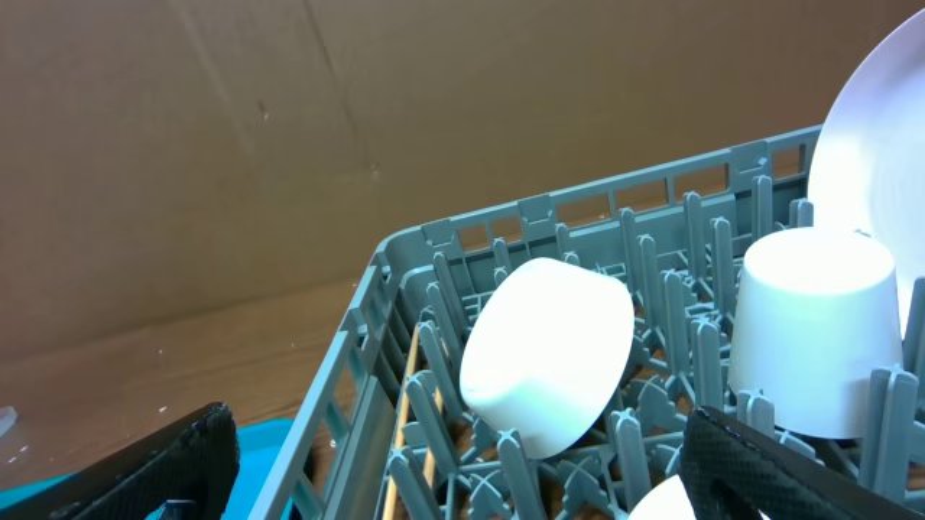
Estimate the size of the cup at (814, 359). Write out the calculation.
Physical span ≈ 10.0 cm
Edges: (804, 433), (834, 230)
Span in the image = √((834 − 804)² + (433 − 230)²) = 205 px
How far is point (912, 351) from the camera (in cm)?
22.7
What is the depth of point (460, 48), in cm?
52.4
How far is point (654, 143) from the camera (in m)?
0.56
